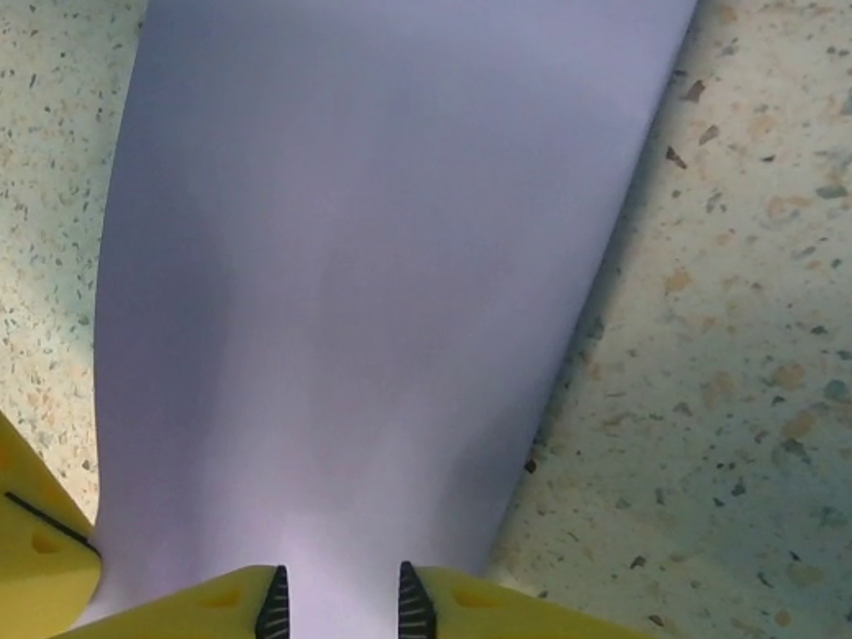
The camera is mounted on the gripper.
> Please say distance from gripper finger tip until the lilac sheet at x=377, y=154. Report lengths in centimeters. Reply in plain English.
Right now, the lilac sheet at x=377, y=154 is 8.2 centimeters from the gripper tips.
